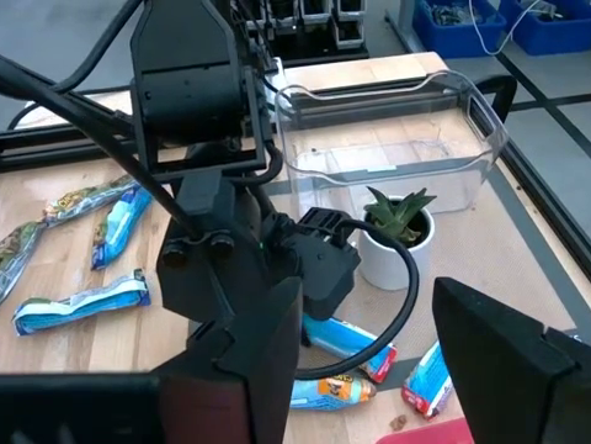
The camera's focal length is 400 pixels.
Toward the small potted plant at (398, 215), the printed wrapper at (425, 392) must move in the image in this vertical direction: up.
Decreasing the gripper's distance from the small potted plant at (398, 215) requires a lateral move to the right.
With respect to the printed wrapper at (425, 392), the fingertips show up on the left side of the frame.
